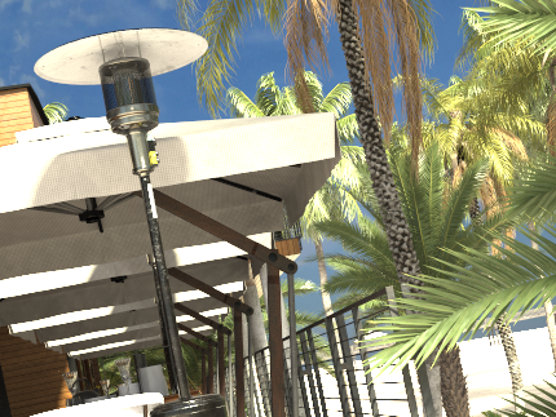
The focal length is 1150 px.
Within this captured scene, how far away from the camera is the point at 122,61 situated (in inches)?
183

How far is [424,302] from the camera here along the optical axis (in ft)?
14.0

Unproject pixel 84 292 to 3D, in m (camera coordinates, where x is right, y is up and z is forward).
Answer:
(-1.78, -0.78, 10.74)

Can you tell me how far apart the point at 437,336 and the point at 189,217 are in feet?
8.06

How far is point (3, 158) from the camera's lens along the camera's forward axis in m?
5.42

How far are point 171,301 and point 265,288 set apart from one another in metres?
18.5

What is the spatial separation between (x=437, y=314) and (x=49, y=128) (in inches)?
105

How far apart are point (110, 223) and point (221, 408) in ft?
10.3

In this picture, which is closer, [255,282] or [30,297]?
[30,297]

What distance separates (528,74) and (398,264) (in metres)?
5.13

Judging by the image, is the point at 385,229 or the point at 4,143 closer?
the point at 385,229

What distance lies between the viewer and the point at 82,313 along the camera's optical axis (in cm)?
1169

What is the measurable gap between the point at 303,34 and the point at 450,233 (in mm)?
4628

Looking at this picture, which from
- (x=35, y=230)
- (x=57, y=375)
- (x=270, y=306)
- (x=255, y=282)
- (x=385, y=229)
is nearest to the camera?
(x=270, y=306)

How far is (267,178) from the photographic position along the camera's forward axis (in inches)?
275

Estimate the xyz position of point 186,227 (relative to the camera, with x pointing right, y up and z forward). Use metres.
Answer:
(-0.59, -0.13, 7.52)

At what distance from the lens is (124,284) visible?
10782mm

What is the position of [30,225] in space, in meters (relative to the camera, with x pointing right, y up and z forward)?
(-1.52, -0.11, 7.20)

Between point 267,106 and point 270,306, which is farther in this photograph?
point 267,106

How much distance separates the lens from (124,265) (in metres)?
8.44

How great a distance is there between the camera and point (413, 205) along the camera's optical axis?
21.0 m

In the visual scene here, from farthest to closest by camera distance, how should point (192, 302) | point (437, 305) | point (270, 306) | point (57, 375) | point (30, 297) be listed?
point (57, 375)
point (192, 302)
point (30, 297)
point (270, 306)
point (437, 305)

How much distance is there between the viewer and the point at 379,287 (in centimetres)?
2200
